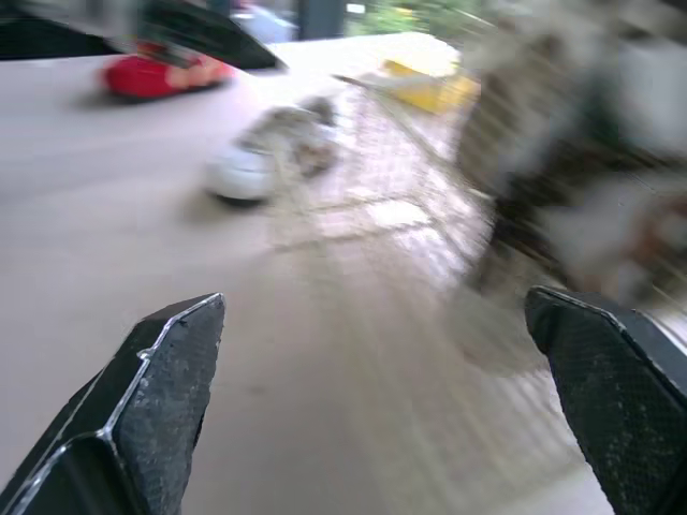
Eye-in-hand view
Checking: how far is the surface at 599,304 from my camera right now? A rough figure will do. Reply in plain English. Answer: It's roughly 8 cm from the lens.
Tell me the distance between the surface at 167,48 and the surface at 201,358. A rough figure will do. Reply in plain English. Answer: Somewhere around 26 cm.
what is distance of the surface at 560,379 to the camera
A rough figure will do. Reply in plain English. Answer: Somewhere near 9 cm.
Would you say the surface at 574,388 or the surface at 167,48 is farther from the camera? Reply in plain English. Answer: The more distant is the surface at 167,48.
